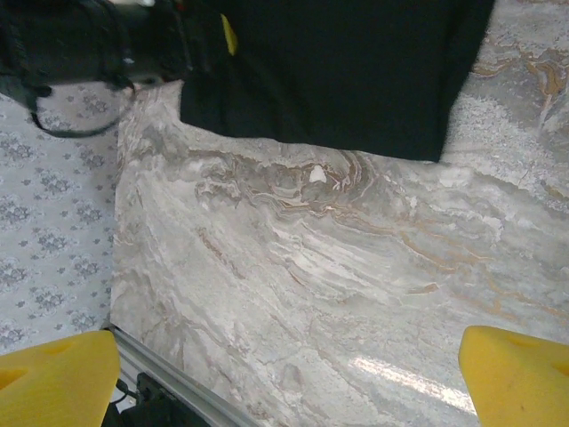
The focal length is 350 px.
Question: what depth is the point at (236, 193) at
[centimetres]
Answer: 44.3

Question: Next, the distance between the point at (211, 165) and the black t-shirt near (347, 71). [centimetres]
Answer: 23.7

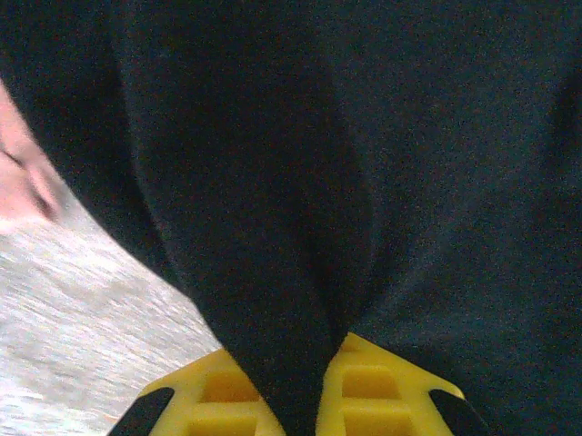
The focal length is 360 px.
Question: what depth is the point at (417, 255) at
[centimetres]
Answer: 14.6

Question: Next, the distance between the black t-shirt near (364, 135) and the point at (332, 338). [centimetres]
Answer: 8.5

